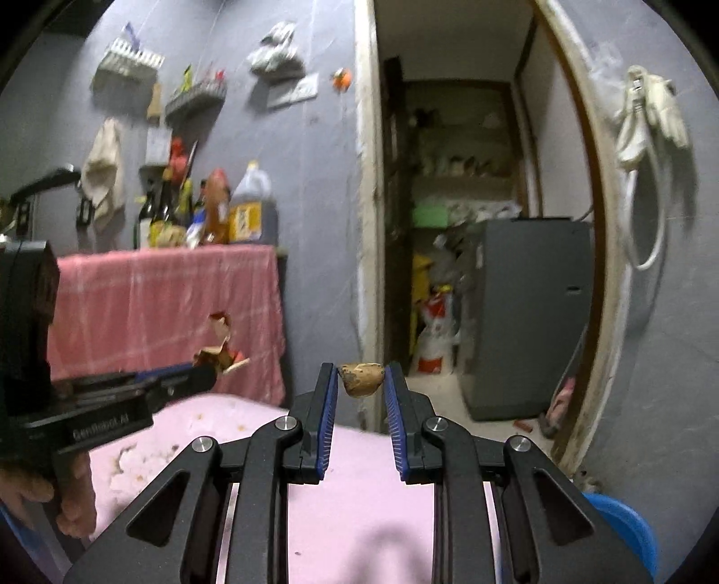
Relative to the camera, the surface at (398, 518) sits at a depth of 18.6 centimetres.
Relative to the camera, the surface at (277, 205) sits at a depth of 73.2 centimetres.
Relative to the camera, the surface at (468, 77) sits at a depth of 144.9 centimetres.
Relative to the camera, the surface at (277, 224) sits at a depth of 74.1 centimetres.
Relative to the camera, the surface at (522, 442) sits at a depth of 6.3 centimetres.
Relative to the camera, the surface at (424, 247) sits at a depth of 162.8 centimetres.
